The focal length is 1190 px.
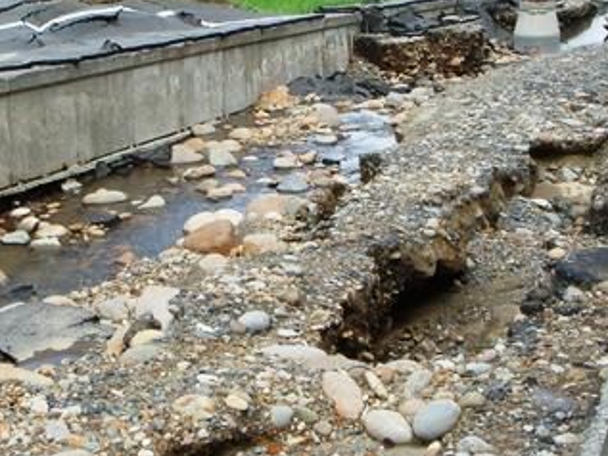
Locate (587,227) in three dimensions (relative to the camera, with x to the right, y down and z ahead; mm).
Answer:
(2010, -9, 8492)

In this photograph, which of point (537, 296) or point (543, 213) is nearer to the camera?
point (537, 296)

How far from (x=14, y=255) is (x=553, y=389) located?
431 centimetres

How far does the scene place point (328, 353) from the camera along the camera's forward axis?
598 cm

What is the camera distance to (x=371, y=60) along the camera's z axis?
1711 cm

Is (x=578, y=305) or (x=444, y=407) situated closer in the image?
(x=444, y=407)

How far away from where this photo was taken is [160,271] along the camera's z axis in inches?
289

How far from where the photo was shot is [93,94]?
1040 centimetres

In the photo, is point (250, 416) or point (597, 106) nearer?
point (250, 416)

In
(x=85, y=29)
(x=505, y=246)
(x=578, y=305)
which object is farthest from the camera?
(x=85, y=29)

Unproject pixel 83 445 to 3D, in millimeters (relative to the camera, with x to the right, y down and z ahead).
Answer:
(-834, 822, 4515)

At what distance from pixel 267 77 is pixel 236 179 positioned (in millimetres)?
4098

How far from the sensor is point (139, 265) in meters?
7.58

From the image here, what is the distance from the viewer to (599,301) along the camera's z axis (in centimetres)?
638

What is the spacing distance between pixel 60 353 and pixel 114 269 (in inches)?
69.2

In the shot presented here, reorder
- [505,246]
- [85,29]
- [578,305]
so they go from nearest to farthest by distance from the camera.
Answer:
[578,305] < [505,246] < [85,29]

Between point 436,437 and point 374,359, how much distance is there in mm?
1653

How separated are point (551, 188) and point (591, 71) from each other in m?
5.75

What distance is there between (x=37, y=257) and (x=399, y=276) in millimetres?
2592

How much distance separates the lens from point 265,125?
13.0 m

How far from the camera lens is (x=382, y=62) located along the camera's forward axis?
17.0m

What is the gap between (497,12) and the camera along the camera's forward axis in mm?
21785

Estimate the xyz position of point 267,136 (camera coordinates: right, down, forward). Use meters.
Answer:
(-0.38, -0.94, 12.26)
